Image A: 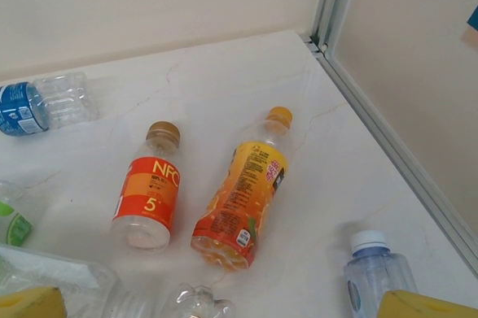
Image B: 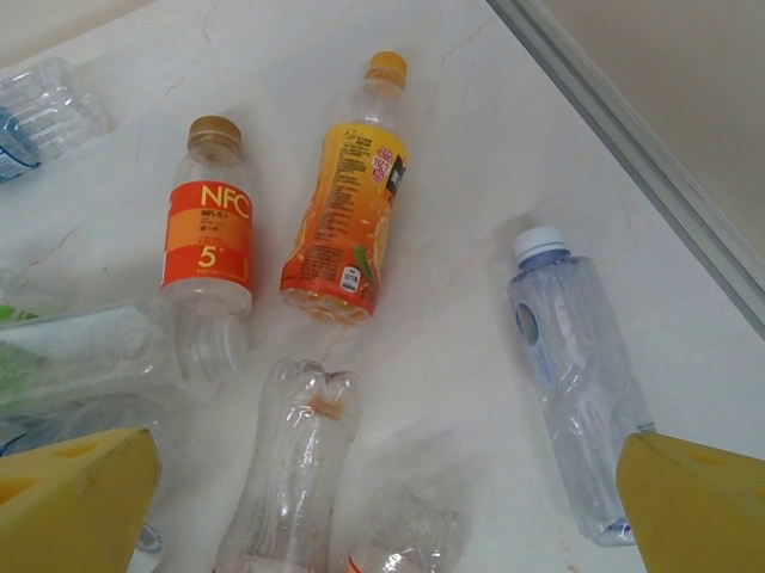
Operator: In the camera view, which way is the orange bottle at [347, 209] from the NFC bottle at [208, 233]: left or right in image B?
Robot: right
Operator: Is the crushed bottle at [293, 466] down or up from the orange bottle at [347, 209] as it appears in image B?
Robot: down
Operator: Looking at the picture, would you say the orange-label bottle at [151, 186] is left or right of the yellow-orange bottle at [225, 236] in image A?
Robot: left
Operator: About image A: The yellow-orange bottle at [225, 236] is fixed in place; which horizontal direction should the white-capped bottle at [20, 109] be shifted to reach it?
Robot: right
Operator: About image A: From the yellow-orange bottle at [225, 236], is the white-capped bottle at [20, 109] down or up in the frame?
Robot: up
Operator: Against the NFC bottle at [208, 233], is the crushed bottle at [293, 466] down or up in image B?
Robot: down
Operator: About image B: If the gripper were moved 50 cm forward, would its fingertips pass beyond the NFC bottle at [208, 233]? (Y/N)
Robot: Y
